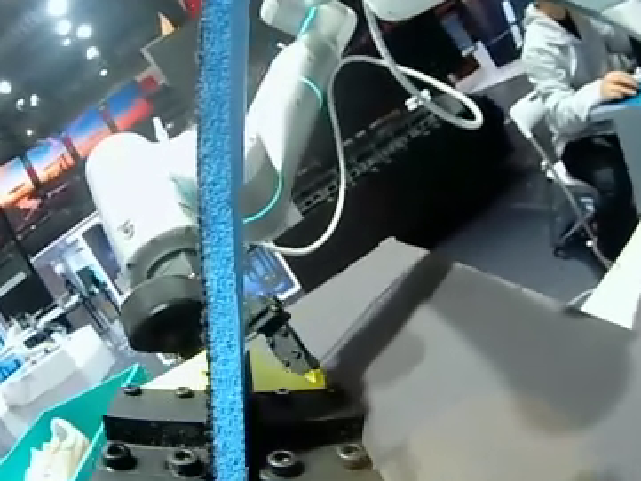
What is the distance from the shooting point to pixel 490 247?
81.90 inches

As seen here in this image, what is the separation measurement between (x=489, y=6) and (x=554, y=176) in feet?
10.641

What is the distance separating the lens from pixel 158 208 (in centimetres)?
32.5

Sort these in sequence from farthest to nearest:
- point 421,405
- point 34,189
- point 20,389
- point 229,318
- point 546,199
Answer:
point 34,189
point 20,389
point 546,199
point 421,405
point 229,318

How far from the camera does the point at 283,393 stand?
0.087 m

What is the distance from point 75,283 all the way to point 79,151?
2.029m

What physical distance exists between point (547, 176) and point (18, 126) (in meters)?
6.651

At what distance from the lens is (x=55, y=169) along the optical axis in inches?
182.62

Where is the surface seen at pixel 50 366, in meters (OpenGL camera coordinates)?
(-3.068, -1.574, -3.402)

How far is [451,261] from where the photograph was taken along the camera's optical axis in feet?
2.248

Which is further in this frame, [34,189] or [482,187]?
[34,189]

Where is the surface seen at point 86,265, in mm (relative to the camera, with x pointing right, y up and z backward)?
(-3448, -423, -4811)

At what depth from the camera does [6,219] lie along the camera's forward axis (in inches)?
171.85

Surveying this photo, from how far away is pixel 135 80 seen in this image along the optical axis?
4.866 metres

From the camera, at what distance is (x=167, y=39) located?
1938mm

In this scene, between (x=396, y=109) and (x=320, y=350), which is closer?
(x=320, y=350)

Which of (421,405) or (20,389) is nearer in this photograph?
(421,405)

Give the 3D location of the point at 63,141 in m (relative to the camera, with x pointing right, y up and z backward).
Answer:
(-3.906, 1.515, -4.643)

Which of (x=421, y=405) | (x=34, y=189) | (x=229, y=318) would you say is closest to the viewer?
(x=229, y=318)

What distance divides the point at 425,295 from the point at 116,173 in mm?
520

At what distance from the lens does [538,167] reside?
8.083 feet

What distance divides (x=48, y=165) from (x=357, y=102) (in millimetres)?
4900

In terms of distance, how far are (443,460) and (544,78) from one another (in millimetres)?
1282
